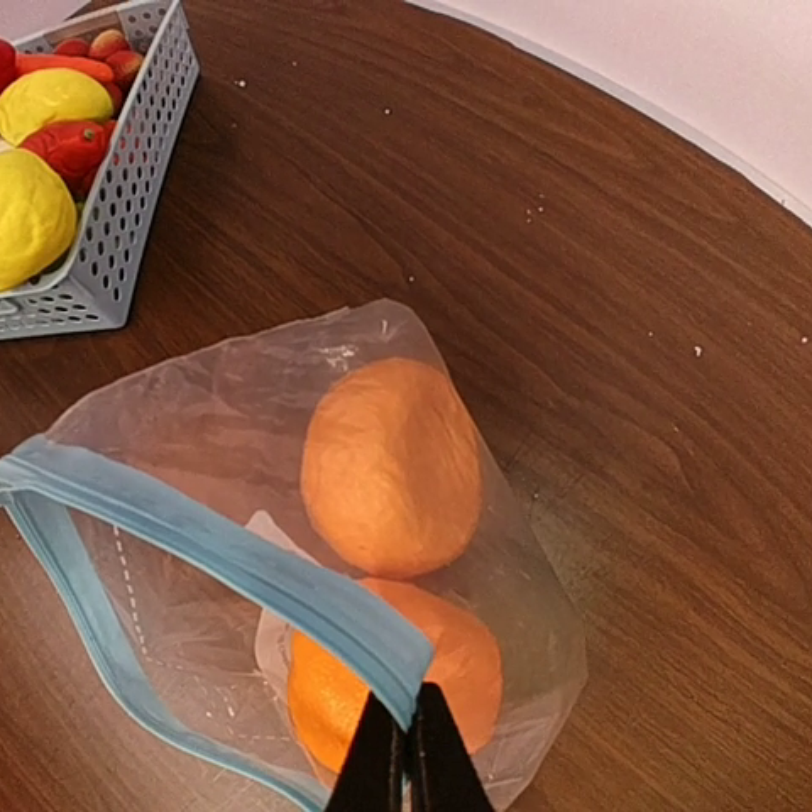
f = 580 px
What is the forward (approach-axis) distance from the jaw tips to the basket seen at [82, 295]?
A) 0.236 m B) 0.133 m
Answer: A
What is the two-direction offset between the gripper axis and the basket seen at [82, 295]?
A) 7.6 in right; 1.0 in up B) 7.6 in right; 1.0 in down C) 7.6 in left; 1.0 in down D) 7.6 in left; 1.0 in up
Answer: D
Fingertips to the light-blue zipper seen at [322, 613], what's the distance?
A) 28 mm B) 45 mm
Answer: A
